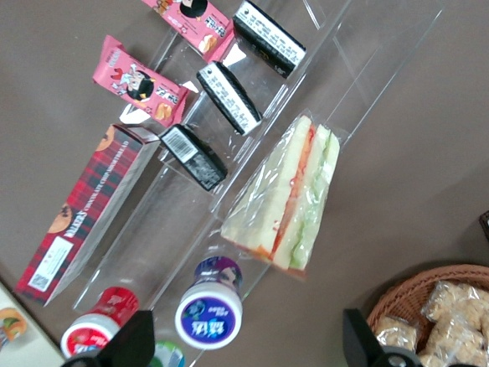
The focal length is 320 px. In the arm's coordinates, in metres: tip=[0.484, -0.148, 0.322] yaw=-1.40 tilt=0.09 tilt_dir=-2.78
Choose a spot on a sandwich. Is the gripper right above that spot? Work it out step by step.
Sandwich: at (272, 222)
Going straight down, the gripper lands at: (256, 255)
Gap right in the picture ~ 0.012 m
Gap up in the picture ~ 0.020 m
Picture right, in the arm's axes = (cos(yaw), sin(yaw)) = (cos(-1.40), sin(-1.40)) = (0.170, -0.985)
Picture up, in the arm's axes = (-sin(yaw), cos(yaw)) = (0.985, 0.170)
Move = gap right * picture right + gap up * picture up = 0.012 * (0.170, -0.985) + 0.020 * (0.985, 0.170) = (0.022, -0.008) m
Target = tip + move = (0.484, -0.148) + (0.022, -0.008) = (0.506, -0.156) m
Length of the move = sqrt(0.022**2 + (-0.008)**2) = 0.023 m
Lined up (within 0.02 m)? 0.023 >= 0.02, so no
